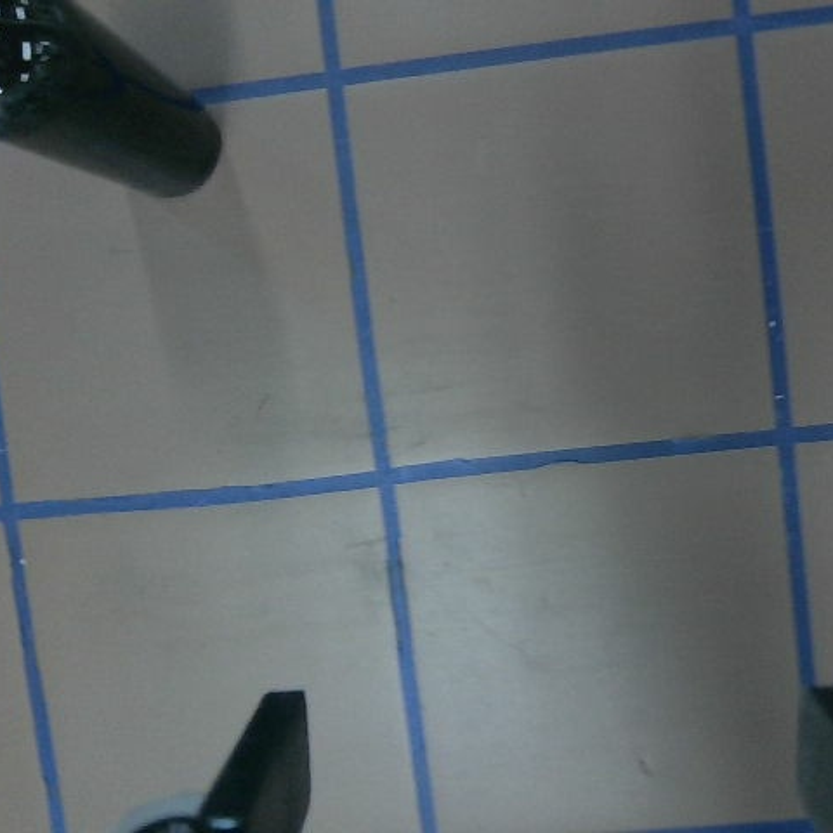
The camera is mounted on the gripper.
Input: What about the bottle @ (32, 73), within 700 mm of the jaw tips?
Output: Yes
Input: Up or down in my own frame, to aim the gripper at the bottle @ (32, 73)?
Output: Up
